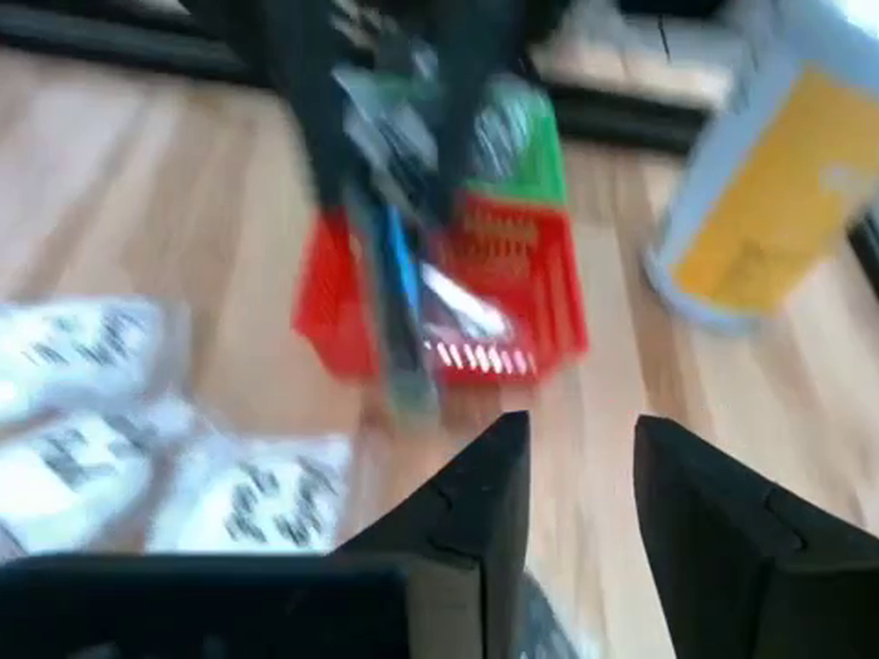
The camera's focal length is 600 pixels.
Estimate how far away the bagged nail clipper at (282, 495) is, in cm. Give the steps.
Actual size ≈ 7.8 cm
Edges: (169, 495), (345, 495)
Size in pixels = 345 - 169 = 176 px
Distance = focal length · actual size / size in pixels = 600 · 7.8 / 176 = 26.6 cm
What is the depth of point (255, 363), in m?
0.336
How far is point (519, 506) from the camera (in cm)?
8.5
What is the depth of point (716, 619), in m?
0.071
